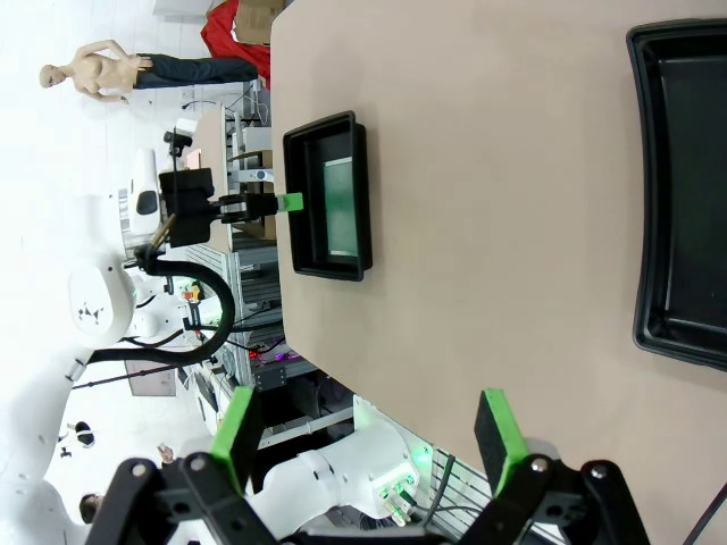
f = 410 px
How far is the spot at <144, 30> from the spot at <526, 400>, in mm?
about 3675 mm
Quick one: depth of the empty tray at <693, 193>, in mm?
about 179 mm
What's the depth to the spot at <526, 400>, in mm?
about 313 mm
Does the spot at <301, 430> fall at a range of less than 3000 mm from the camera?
yes
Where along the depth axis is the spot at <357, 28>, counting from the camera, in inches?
about 16.5 in
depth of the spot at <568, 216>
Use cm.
about 26.0 cm
